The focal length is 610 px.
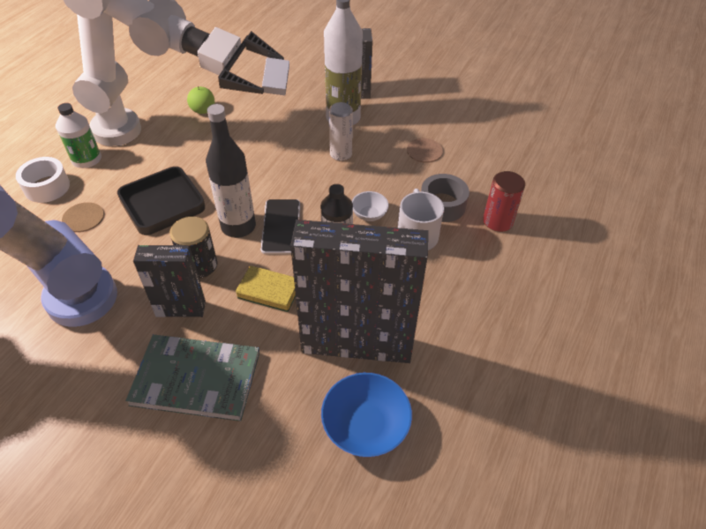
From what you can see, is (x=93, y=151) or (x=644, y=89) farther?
(x=644, y=89)

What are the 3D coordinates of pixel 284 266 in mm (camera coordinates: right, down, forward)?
(-140, 5, 1254)

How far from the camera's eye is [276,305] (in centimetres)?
117.3

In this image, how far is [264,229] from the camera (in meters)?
1.307

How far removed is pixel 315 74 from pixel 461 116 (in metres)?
0.423

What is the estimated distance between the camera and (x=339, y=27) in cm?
135.5

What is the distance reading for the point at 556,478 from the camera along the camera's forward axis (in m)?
0.982

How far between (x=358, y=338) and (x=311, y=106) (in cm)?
76.9

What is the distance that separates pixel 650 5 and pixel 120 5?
63.70 inches

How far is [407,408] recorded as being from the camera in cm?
102.0

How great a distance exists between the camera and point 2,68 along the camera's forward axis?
1692mm

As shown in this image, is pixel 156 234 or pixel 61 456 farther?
pixel 156 234

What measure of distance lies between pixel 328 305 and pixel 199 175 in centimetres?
60.0

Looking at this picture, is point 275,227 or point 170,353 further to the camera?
point 275,227

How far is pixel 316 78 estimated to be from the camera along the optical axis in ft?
5.501

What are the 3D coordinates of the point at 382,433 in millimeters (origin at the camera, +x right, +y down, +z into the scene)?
(49, 282, 1023)

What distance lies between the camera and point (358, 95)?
4.915 ft
